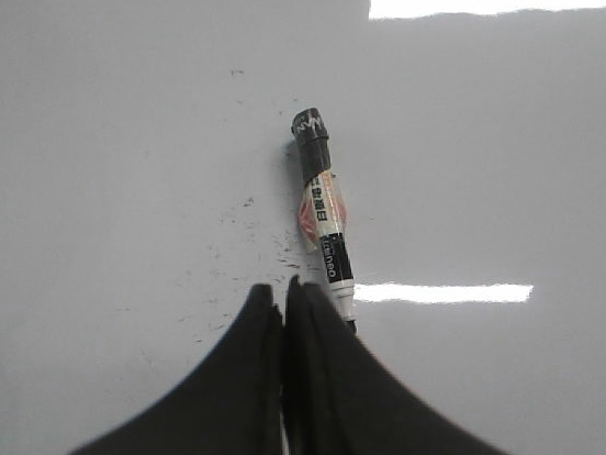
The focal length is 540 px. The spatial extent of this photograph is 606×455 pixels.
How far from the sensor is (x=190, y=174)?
1.154ft

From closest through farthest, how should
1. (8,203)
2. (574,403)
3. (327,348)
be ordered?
1. (327,348)
2. (574,403)
3. (8,203)

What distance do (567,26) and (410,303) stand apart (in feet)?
0.704

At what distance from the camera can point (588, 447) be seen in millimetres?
319

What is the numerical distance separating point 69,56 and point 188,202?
136 millimetres

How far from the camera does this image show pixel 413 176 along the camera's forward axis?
0.349 m

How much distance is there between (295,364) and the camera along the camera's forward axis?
0.346 ft

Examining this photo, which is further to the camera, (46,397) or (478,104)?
(478,104)

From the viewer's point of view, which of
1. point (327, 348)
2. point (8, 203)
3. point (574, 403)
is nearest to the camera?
point (327, 348)

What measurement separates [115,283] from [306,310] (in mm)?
261

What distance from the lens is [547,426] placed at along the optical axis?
12.63 inches

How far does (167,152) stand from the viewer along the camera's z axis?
35.4 cm

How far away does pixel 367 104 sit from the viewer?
357 millimetres

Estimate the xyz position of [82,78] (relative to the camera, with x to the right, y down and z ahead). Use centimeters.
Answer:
(-15.2, -10.2, 36.4)

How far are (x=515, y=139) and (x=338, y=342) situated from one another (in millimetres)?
298

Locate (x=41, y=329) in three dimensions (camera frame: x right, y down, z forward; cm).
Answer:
(-16.3, 6.3, 33.6)

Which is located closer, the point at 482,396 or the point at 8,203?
the point at 482,396

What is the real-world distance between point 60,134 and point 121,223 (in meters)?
0.076

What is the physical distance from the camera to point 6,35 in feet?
1.218

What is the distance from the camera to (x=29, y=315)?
1.109 feet

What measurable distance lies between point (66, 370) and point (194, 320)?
0.083 meters

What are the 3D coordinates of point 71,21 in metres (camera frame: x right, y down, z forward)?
(-0.163, -0.145, 0.372)
